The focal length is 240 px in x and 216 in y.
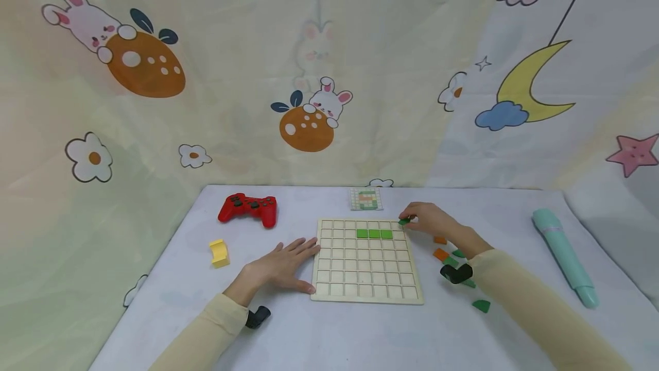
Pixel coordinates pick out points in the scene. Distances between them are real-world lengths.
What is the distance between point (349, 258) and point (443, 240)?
0.744 feet

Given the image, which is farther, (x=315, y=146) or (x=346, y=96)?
(x=315, y=146)

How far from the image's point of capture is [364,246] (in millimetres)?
562

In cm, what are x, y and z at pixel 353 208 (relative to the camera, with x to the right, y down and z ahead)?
(7.1, 6.9, 65.3)

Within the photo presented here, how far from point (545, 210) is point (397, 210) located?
1.162ft

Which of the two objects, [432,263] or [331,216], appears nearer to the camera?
[432,263]

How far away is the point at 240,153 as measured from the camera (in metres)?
0.646

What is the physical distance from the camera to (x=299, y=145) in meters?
0.603

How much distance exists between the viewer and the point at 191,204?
673 millimetres

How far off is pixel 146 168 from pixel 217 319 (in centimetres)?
38.4

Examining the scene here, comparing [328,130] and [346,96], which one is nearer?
[346,96]

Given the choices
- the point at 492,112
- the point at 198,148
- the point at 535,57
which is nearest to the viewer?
the point at 535,57

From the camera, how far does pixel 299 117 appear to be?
55.6 centimetres

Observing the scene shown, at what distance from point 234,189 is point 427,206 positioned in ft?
1.741

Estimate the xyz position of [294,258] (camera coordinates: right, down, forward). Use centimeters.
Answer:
(-6.9, 16.6, 49.1)

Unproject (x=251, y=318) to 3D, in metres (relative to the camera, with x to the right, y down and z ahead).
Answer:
(-0.130, 0.254, 0.412)

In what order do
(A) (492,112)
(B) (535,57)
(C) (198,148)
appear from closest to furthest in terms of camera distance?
1. (B) (535,57)
2. (A) (492,112)
3. (C) (198,148)

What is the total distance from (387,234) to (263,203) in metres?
0.324

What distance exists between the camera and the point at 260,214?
599 mm

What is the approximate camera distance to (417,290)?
18.91 inches

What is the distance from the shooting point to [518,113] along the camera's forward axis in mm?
524

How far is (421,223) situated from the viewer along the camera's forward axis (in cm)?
49.3

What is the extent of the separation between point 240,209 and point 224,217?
4.9 centimetres
